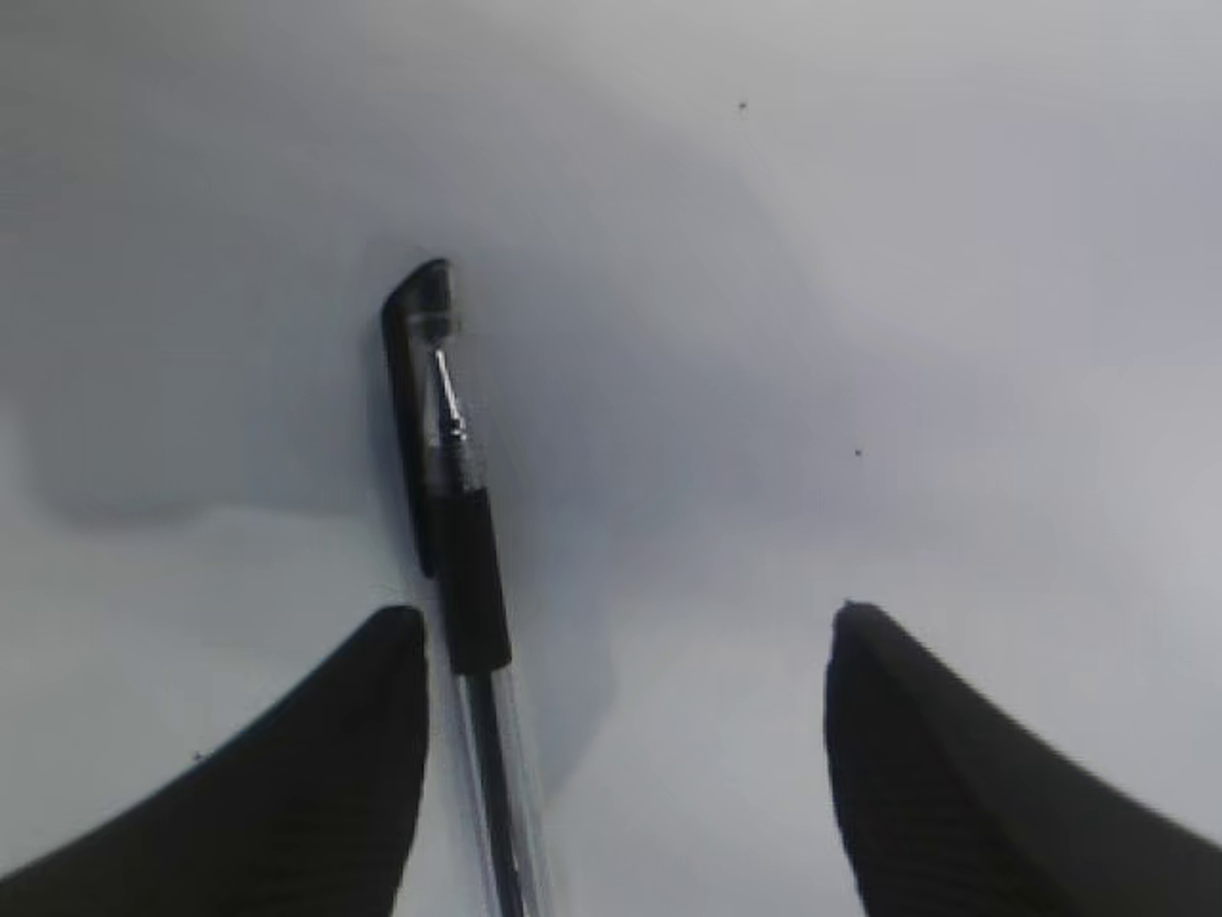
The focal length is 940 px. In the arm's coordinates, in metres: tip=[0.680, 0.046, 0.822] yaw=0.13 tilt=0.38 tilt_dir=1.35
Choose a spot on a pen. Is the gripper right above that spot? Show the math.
Pen: at (461, 554)
Where the gripper would land: (590, 605)
Offset right in the image ≈ -0.023 m
Offset up in the image ≈ 0.010 m
Image right, in the arm's axes = (cos(yaw), sin(yaw)) = (cos(0.13), sin(0.13)) = (0.992, 0.130)
Image up, in the arm's axes = (-sin(yaw), cos(yaw)) = (-0.130, 0.992)
Move = offset right * image right + offset up * image up = -0.023 * (0.992, 0.130) + 0.010 * (-0.130, 0.992) = (-0.024, 0.007) m
Goal = tip + move = (0.680, 0.046) + (-0.024, 0.007) = (0.656, 0.053) m
Distance to move = sqrt((-0.024)^2 + 0.007^2) = 0.025 m
Lined up (within 0.02 m)? 0.025 >= 0.02, so no
